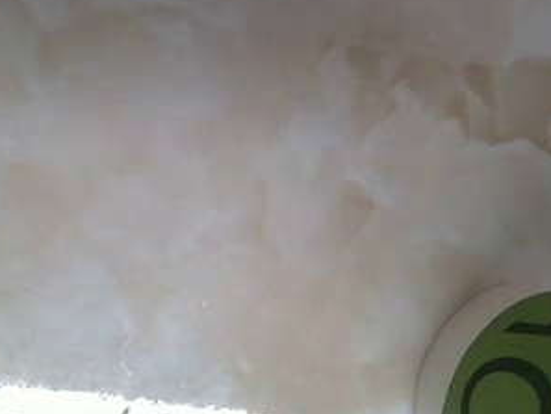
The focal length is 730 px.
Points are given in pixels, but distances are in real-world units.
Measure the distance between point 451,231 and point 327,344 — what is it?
0.152 feet

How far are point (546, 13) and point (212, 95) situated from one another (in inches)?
3.96

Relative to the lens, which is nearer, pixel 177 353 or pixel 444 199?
pixel 177 353

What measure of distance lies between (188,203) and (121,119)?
2.6 centimetres

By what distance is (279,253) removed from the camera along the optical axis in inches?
7.27

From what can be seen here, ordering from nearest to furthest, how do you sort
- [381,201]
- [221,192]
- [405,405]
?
[221,192]
[381,201]
[405,405]

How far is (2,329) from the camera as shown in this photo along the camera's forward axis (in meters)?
0.158

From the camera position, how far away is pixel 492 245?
216 millimetres

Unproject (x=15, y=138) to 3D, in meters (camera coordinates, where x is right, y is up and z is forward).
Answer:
(-0.055, 0.014, 0.149)

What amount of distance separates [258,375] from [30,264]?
0.218ft

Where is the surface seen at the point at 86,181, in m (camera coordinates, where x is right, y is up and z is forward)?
(-0.042, 0.006, 0.158)

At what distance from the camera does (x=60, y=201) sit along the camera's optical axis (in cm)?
15.7

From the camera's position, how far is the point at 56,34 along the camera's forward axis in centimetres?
14.7

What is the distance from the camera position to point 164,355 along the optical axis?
0.178 metres

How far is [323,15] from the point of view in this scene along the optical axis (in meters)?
0.174

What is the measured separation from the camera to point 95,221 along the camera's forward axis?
0.530ft

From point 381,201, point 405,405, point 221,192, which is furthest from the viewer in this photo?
point 405,405

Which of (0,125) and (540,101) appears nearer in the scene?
(0,125)

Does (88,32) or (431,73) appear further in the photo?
(431,73)

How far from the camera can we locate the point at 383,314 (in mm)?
204

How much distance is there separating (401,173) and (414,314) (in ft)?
0.134

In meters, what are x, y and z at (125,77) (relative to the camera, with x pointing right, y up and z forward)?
(-0.033, 0.028, 0.156)
